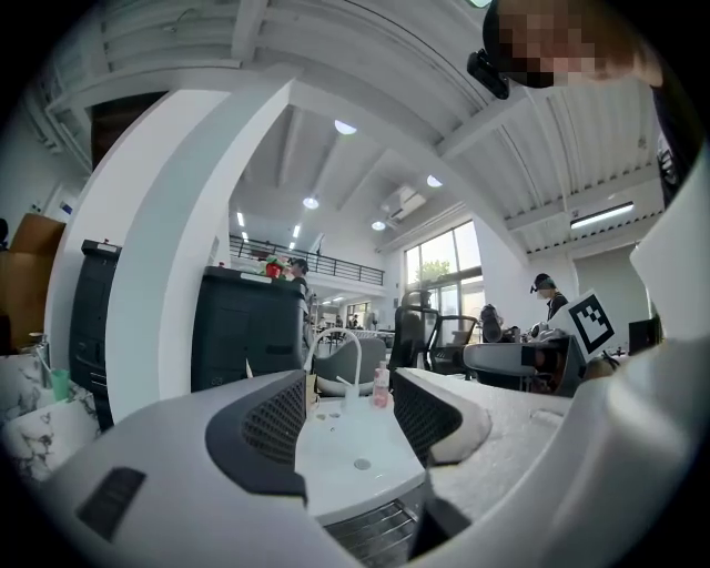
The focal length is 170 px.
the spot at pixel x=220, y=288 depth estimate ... 24.0 in
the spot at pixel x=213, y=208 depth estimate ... 19.4 in
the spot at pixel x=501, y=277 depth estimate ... 139.5 in
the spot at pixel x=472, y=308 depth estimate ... 174.6 in
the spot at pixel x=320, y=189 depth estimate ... 209.1 in
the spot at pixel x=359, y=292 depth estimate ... 273.3 in
